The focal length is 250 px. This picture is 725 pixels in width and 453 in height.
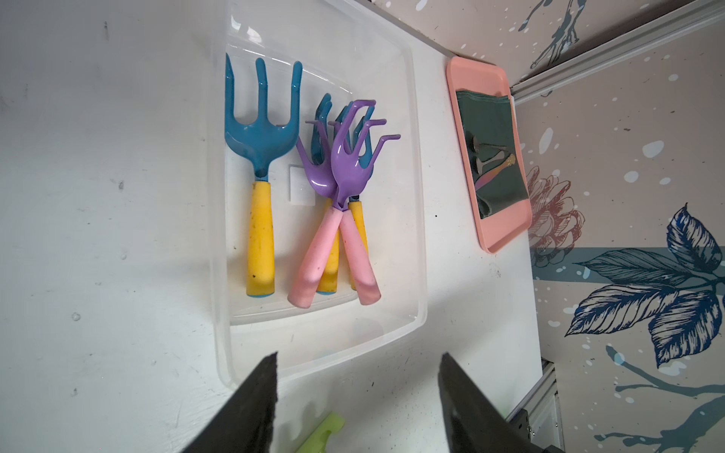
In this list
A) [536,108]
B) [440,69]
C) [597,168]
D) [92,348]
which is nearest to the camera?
[92,348]

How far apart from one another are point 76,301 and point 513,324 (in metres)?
0.712

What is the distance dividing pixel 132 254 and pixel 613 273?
899mm

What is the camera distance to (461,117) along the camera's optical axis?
0.502 metres

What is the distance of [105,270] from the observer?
0.192 meters

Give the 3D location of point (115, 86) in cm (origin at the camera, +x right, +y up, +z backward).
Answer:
(-19.5, 10.2, -20.4)

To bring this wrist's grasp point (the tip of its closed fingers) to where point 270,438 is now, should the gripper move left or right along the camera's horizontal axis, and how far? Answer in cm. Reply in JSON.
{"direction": "left", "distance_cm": 3.1}

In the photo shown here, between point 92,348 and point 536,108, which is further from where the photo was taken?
point 536,108

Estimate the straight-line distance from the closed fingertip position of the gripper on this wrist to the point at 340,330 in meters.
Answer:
0.229

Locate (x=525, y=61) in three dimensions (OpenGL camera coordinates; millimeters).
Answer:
(433, 387, -656)

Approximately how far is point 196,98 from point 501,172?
60.3 centimetres

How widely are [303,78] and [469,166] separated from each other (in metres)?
0.354

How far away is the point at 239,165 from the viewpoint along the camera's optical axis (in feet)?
0.837

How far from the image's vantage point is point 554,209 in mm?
698

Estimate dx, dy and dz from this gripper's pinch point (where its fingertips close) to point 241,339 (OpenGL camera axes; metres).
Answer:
(-0.113, -0.055, -0.149)

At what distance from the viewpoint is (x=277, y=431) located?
0.846ft

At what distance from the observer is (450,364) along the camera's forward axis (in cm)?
8.8

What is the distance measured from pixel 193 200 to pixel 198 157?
3.8 centimetres

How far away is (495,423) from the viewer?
64mm

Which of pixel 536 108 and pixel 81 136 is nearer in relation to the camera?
pixel 81 136

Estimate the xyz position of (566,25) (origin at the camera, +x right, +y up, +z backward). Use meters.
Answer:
(0.462, 0.407, -0.563)

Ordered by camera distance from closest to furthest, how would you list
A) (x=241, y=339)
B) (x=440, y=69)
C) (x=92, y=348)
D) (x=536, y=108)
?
(x=92, y=348) → (x=241, y=339) → (x=440, y=69) → (x=536, y=108)

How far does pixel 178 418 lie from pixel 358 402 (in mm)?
194

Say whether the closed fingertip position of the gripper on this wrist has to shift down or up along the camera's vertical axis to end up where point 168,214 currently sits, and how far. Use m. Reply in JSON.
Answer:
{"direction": "up", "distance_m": 0.056}

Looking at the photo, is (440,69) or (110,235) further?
(440,69)

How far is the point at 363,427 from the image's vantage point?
31.9 centimetres

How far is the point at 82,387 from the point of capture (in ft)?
0.593
